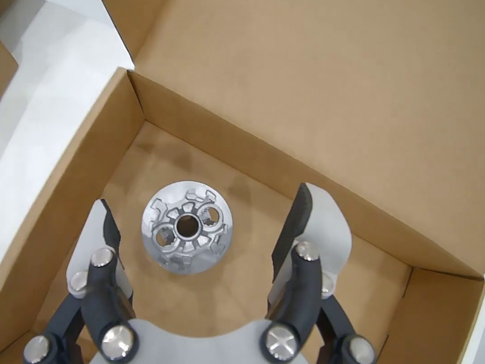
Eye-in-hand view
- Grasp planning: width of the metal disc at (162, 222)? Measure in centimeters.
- Approximately 5.7 centimeters.
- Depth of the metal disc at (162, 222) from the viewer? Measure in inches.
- Approximately 5.2 inches.
